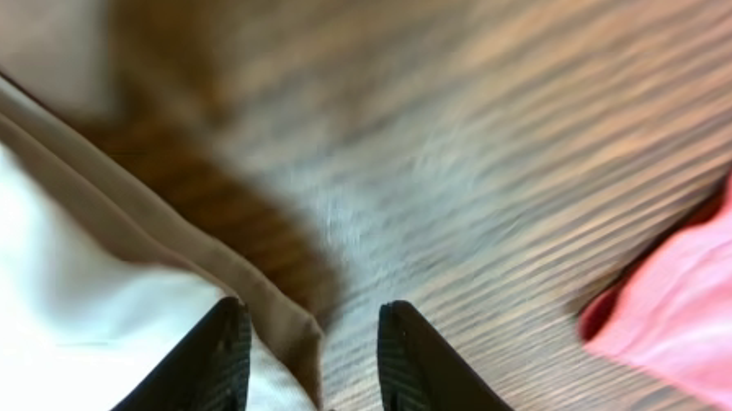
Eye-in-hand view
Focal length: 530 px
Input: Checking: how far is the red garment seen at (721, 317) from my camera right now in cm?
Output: The depth of the red garment is 14.9 centimeters.
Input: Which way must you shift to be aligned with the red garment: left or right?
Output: The red garment is positioned to the gripper's right.
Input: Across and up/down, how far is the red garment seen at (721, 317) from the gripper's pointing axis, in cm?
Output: Move the gripper 11.6 centimeters right and 3.8 centimeters down.
